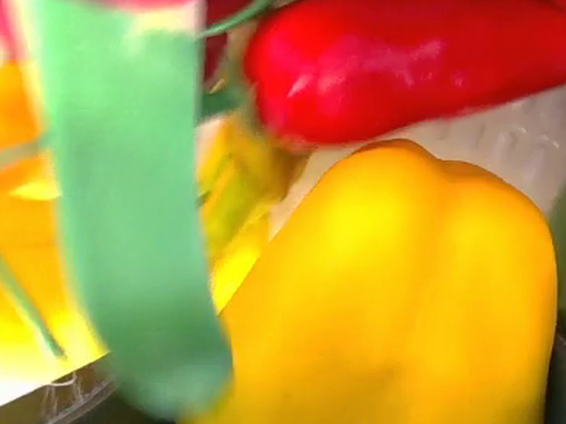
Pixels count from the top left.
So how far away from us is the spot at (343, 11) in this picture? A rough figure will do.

Depth: 9 cm.

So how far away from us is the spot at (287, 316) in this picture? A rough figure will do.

Depth: 9 cm.

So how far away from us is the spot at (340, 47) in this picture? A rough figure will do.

Depth: 9 cm.

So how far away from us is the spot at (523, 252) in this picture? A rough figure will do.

Depth: 10 cm.

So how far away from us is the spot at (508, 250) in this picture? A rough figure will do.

Depth: 10 cm.

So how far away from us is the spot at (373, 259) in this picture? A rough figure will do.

Depth: 9 cm.

